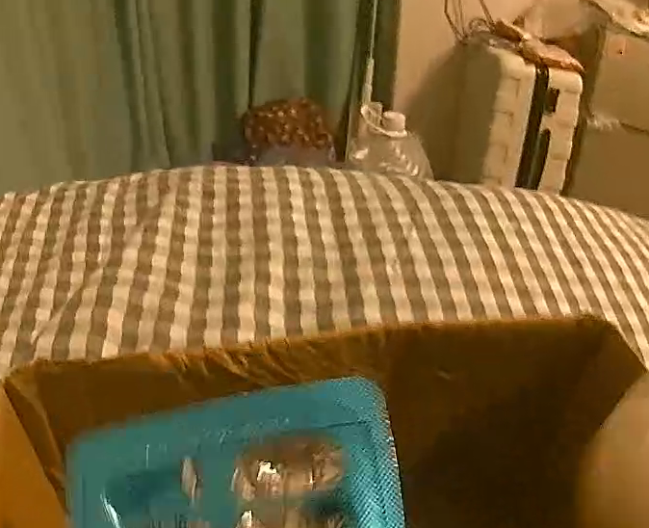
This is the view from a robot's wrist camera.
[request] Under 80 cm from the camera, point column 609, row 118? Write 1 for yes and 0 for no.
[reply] 0
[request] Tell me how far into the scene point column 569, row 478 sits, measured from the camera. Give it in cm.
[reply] 21.7 cm.
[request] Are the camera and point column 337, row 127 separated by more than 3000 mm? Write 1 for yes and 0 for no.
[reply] 0
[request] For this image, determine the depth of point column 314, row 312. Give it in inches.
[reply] 13.4 in.
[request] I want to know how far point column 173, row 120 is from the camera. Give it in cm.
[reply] 209.3 cm.
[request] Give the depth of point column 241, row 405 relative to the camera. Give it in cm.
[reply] 11.4 cm.
